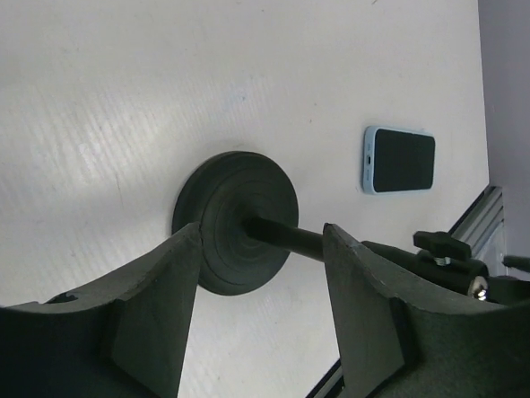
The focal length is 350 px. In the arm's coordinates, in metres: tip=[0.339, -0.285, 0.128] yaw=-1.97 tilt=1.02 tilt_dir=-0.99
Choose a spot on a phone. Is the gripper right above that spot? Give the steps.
Phone: at (398, 154)
Spot straight below the gripper: (151, 204)
Gap right in the image: about 0.289 m
Gap up in the image: about 0.032 m
Image right, in the arm's axes = (cos(yaw), sin(yaw)) = (cos(-1.97), sin(-1.97)) = (-0.389, -0.921)
Image up, in the arm's axes = (-sin(yaw), cos(yaw)) = (0.921, -0.389)
Move = gap right * image right + gap up * image up = 0.289 * (-0.389, -0.921) + 0.032 * (0.921, -0.389) = (-0.083, -0.279) m
New position = tip + move = (0.339, -0.285) + (-0.083, -0.279) = (0.256, -0.564) m
Length of the move = sqrt((-0.083)^2 + (-0.279)^2) = 0.291 m
Lined up (within 0.02 m)? 0.291 >= 0.02, so no
